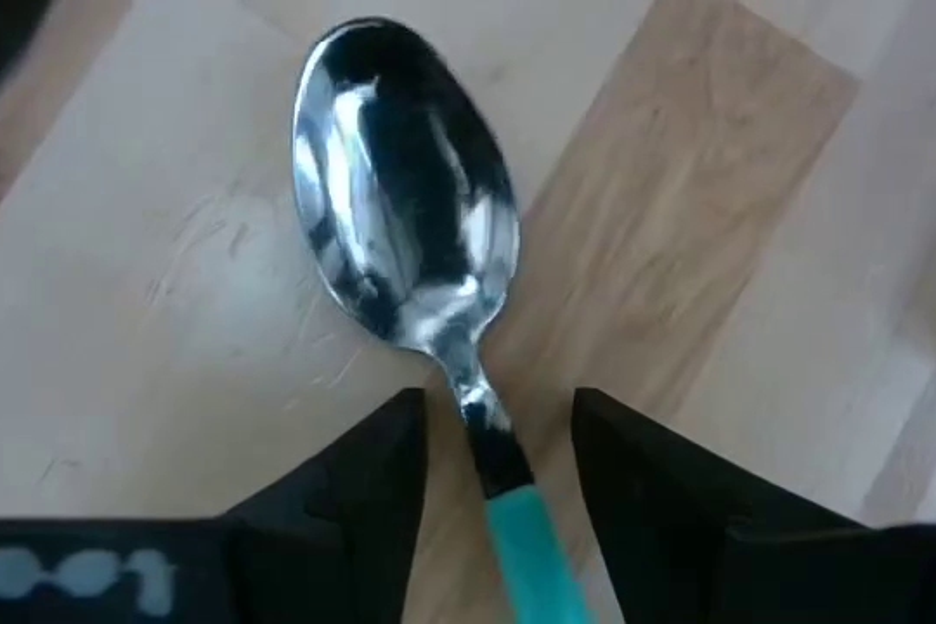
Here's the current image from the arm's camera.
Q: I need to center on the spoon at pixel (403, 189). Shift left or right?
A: left
